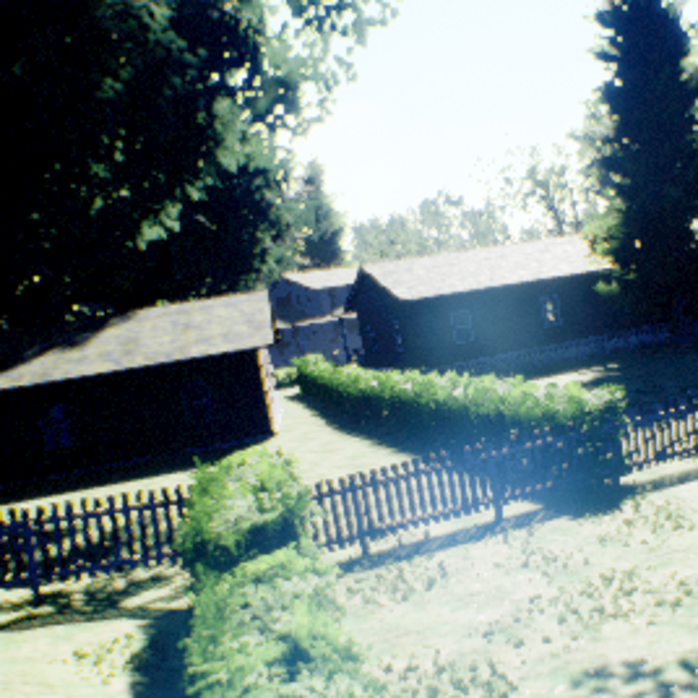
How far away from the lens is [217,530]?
28.6 ft

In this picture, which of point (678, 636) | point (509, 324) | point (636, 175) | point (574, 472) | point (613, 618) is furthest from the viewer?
point (509, 324)

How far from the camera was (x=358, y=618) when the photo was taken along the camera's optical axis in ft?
36.2

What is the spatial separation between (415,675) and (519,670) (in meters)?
1.17

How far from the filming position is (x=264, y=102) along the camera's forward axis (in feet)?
90.1

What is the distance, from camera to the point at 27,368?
32.6 m

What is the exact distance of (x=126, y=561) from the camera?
13.3 m

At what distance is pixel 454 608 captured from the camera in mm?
10633

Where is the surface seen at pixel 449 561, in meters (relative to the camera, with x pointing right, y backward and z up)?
(1.61, -12.70, -3.33)

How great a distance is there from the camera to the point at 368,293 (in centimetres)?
4717

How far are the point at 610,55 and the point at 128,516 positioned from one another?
34843 mm

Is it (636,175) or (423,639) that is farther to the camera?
(636,175)

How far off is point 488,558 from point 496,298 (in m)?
30.3

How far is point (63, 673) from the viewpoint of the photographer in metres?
9.58

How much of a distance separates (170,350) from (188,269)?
25.4m

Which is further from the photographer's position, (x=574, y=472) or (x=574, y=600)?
(x=574, y=472)

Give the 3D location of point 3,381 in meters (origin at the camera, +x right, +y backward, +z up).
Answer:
(-11.82, -31.66, -1.30)

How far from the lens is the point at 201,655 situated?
6127mm

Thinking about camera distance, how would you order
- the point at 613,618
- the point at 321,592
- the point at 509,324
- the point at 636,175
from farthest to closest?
the point at 509,324, the point at 636,175, the point at 613,618, the point at 321,592

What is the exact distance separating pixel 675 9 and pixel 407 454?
27.6 metres

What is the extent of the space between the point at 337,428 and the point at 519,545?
65.0 feet

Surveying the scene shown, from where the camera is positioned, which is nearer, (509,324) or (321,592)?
(321,592)

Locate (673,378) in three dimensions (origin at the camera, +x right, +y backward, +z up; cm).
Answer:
(1185, -2888, -109)
